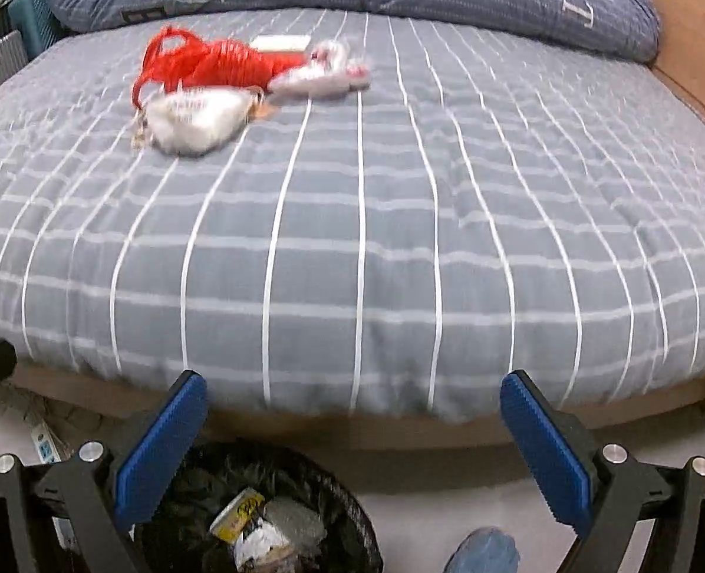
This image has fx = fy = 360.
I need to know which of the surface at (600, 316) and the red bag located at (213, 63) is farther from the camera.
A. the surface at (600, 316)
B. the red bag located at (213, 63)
B
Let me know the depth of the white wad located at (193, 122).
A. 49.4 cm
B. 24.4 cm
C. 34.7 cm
B
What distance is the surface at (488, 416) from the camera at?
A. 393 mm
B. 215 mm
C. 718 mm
B
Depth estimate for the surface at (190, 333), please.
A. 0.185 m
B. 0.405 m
A
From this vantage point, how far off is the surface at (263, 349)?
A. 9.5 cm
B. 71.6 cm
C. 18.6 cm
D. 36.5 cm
C
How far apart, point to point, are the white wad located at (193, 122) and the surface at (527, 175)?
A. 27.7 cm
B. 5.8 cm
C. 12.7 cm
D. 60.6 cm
A
